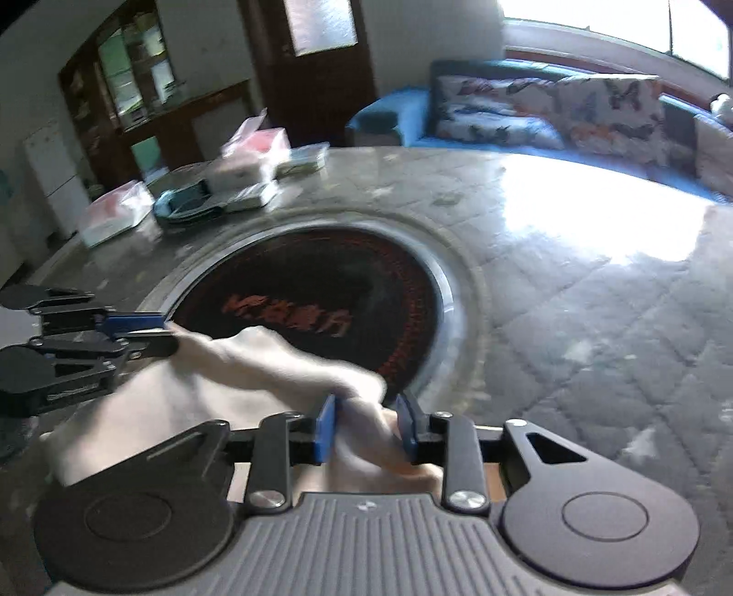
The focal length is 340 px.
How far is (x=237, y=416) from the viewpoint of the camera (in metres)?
0.154

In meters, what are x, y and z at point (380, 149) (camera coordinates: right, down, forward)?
(0.018, -0.248, 0.459)

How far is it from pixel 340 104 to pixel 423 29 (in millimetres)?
827

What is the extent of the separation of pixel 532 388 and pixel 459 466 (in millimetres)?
124

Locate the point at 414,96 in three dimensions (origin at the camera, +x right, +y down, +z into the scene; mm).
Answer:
(228, -1071, 1379)

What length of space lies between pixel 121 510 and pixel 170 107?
293.0cm

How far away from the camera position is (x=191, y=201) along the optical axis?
1.376 feet

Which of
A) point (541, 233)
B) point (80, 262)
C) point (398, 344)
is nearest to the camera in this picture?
point (398, 344)

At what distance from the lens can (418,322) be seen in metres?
0.220

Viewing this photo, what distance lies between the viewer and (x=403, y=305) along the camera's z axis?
9.19 inches

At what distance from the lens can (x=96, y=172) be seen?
9.904ft

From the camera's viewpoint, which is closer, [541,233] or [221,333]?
[221,333]

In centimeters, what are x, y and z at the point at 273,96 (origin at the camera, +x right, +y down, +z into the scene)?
(-69.6, -162.9, 205.4)

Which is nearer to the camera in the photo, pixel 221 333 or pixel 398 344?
pixel 398 344

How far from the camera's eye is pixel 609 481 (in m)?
0.053

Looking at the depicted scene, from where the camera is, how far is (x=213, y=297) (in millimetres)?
275

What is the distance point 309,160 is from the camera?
1.414 ft

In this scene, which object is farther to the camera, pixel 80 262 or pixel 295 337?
pixel 80 262

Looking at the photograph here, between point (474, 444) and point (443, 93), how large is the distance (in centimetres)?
185.7

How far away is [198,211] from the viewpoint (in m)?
0.368

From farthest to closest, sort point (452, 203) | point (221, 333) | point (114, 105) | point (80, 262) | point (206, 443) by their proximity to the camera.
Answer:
point (114, 105) → point (80, 262) → point (452, 203) → point (221, 333) → point (206, 443)

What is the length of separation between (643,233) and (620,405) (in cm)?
21.6

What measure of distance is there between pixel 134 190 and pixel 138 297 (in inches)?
10.85
